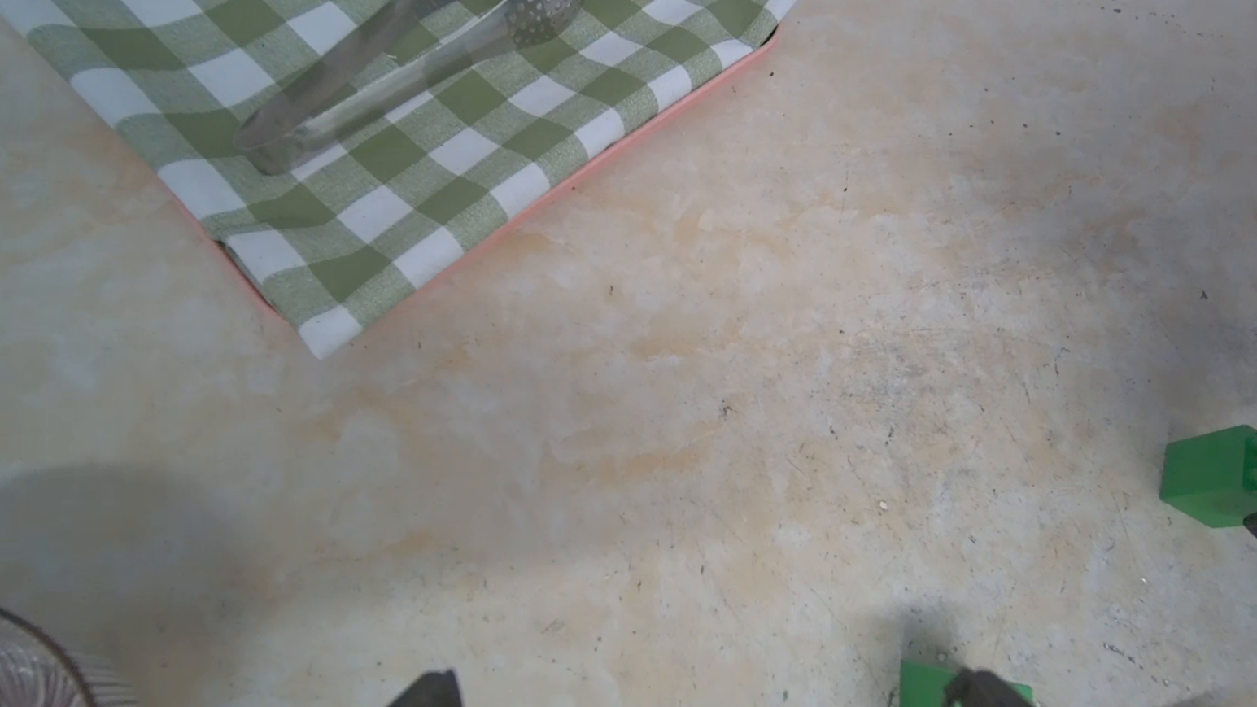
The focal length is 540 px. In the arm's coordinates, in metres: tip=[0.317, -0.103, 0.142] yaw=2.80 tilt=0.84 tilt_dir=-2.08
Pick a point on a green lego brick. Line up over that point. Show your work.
Green lego brick: at (1228, 475)
Spot straight below the gripper: (630, 637)
Offset right in the image ~ 0.266 m
Offset up in the image ~ 0.064 m
Image right, in the arm's axes = (cos(yaw), sin(yaw)) = (cos(2.80), sin(2.80)) = (-0.942, 0.335)
Image up, in the arm's axes = (-sin(yaw), cos(yaw)) = (-0.335, -0.942)
Move = offset right * image right + offset up * image up = 0.266 * (-0.942, 0.335) + 0.064 * (-0.335, -0.942) = (-0.272, 0.029) m
New position = tip + move = (0.317, -0.103) + (-0.272, 0.029) = (0.045, -0.074) m
Length of the move = sqrt((-0.272)**2 + 0.029**2) = 0.274 m
Lined up to begin with (within 0.02 m)? 0.274 >= 0.02, so no
